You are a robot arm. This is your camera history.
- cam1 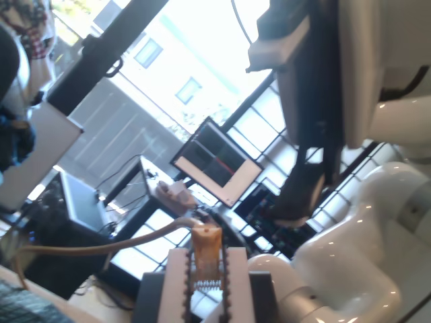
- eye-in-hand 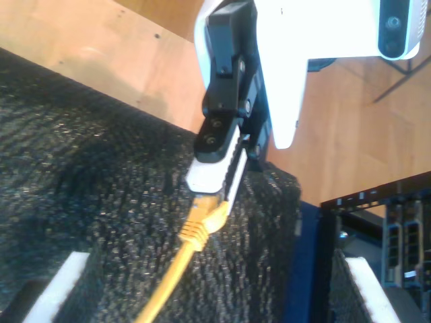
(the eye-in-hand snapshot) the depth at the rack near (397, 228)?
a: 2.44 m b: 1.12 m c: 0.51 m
c
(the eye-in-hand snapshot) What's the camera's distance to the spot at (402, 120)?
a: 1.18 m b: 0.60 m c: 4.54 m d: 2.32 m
d
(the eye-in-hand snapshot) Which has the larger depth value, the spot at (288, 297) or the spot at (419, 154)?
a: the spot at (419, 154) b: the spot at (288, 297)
a
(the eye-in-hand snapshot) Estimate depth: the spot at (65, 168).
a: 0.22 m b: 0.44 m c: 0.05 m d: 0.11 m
b
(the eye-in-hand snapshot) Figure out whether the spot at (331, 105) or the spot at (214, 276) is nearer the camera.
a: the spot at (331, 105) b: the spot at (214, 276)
b
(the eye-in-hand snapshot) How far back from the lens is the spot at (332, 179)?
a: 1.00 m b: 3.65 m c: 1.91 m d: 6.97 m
c
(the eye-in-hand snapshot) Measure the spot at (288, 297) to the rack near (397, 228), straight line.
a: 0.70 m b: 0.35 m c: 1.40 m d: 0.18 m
d
